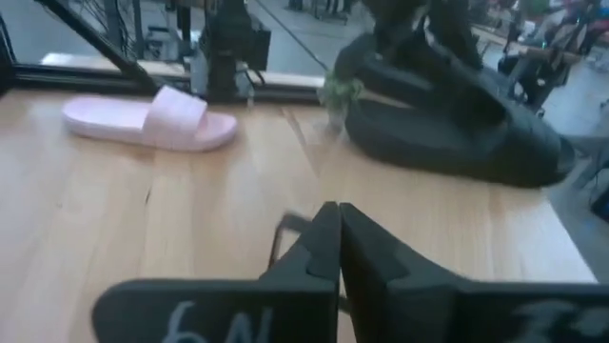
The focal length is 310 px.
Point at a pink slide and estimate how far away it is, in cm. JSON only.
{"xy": [172, 124], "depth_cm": 45.2}
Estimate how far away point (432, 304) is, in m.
0.042
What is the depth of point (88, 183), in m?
0.380
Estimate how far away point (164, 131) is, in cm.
45.1
